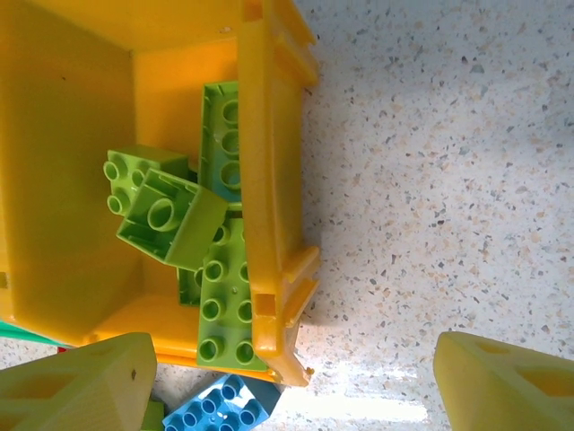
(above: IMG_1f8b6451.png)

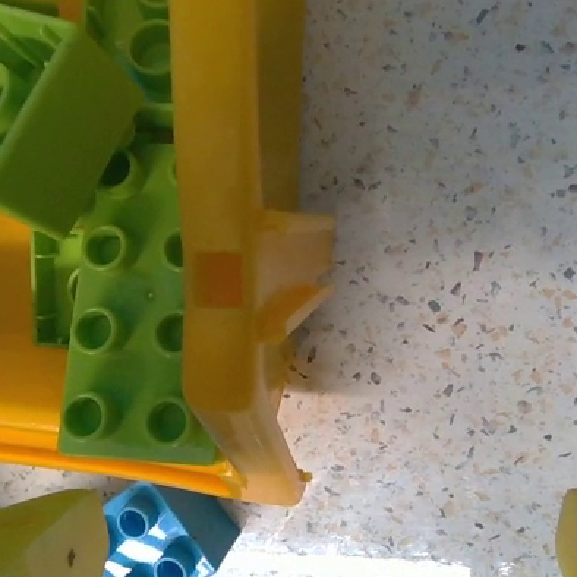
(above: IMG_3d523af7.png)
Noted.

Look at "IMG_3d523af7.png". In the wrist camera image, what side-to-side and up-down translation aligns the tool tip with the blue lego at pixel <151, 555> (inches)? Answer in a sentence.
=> To face the blue lego at pixel <151, 555> head-on, the hand should translate 1.8 inches to the left and 2.2 inches down.
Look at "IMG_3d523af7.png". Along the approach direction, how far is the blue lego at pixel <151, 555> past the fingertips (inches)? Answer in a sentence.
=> Projected onto the approach axis, the distance from the fingertips to the blue lego at pixel <151, 555> comes to 1.5 inches.
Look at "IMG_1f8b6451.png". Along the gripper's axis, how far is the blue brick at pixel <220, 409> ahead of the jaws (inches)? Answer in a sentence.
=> The remaining forward travel before the fingers are even with the blue brick at pixel <220, 409> is 2.3 inches.
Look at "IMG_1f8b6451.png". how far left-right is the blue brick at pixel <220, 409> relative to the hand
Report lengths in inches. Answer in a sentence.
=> To be in line with the blue brick at pixel <220, 409>, the fingertips should slide 1.5 inches to the left.
